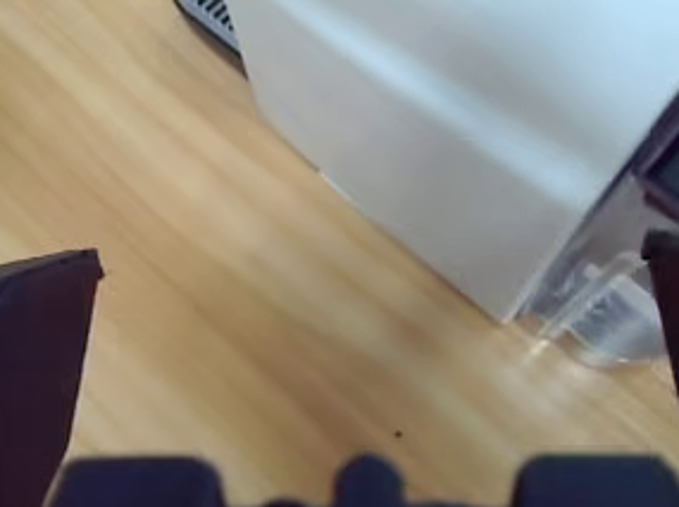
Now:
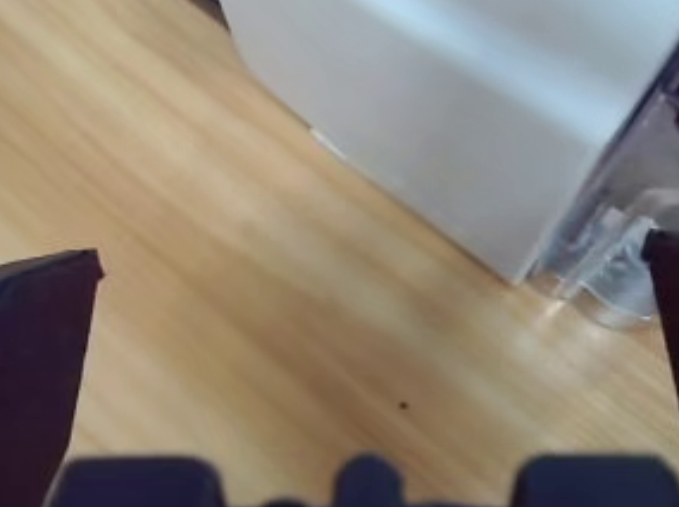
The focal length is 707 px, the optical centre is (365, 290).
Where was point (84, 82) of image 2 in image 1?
[109, 120]
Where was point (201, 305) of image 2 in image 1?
[211, 334]
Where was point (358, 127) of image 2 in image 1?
[364, 176]
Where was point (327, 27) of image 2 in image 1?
[341, 90]
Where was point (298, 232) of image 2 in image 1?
[304, 268]
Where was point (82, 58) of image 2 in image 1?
[107, 98]
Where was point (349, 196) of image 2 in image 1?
[352, 236]
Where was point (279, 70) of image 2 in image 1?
[293, 120]
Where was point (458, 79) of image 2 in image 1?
[458, 147]
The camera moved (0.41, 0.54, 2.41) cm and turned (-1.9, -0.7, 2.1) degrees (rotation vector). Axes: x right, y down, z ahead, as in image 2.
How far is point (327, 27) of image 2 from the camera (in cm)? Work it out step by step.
Same point in image 1: (341, 90)
Lens distortion: small
Without the rotation = (341, 90) rotated by (1.9, 0.7, -2.1) degrees = (342, 65)
Shift in y = 65 − 27 = 38 px
Pixels from centre = 65 − 290 = -225 px
Depth = (focal length × move down − pixels from centre × move ahead) ÷ shift = (707 × 0.54 − (-225) × 2.41) ÷ 38 = (381.78 − (-542.25)) ÷ 38 = 924.03 ÷ 38 = 24.3 cm
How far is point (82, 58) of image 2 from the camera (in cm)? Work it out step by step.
Same point in image 1: (107, 98)
Lens distortion: small
Without the rotation = (107, 98) rotated by (1.9, 0.7, -2.1) degrees = (107, 83)
Shift in x = 107 − 82 = 25 px
Pixels from centre = 107 − 365 = -258 px
Depth = (focal length × move right − pixels from centre × move ahead) ÷ shift = (707 × 0.41 − (-258) × 2.41) ÷ 25 = (289.87 − (-621.78)) ÷ 25 = 911.65 ÷ 25 = 36.5 cm
